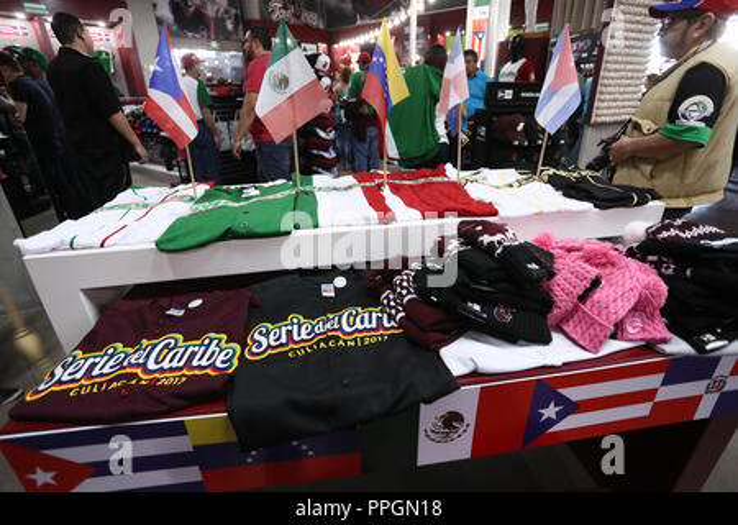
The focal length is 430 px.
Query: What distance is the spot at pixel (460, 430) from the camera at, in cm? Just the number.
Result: 89.9
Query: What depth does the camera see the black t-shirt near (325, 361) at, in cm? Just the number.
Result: 88.0
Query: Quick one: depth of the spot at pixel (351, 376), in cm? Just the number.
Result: 84.0
